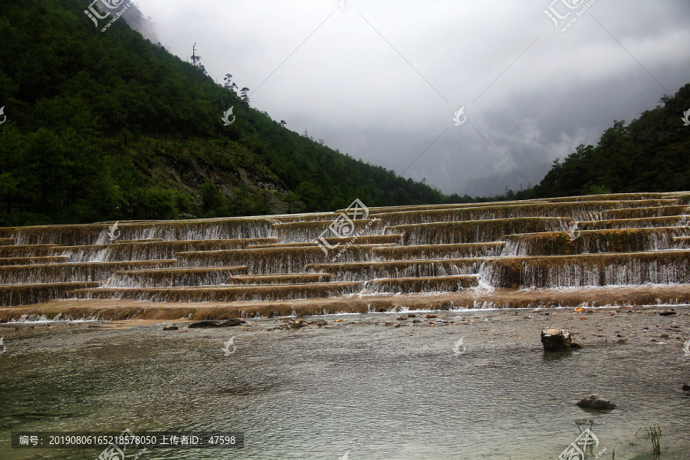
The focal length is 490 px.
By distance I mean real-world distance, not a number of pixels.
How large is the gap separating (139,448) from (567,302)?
18.1 metres

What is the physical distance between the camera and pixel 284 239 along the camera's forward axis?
1464 inches

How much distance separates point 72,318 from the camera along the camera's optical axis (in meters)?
24.2

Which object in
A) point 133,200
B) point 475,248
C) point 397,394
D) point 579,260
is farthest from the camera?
point 133,200

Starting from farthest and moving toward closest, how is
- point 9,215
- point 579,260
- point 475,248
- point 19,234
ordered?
point 9,215 → point 19,234 → point 475,248 → point 579,260

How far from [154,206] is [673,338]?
58946mm

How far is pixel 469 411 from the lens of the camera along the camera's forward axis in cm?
834

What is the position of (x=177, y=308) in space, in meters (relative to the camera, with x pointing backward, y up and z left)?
(-23.00, -3.71, 7.91)

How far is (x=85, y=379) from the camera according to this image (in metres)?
11.6

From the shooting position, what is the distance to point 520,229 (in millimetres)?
29359

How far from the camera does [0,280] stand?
3038cm

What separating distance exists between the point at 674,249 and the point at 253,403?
23568 mm

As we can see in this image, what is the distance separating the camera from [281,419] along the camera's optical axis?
8.39 meters

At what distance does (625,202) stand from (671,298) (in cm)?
1705

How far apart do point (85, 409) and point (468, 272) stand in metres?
19.8

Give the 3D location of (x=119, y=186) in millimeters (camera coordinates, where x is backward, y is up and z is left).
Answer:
(-59844, 5323, 27744)

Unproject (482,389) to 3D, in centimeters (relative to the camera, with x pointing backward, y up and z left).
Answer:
(-953, -311, -269)

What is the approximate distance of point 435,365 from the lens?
1158cm

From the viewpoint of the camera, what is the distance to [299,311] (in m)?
21.9

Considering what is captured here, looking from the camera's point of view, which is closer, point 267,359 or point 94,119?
point 267,359

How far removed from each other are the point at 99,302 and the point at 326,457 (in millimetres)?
23435

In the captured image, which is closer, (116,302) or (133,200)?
(116,302)

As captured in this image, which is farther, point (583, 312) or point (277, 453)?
point (583, 312)
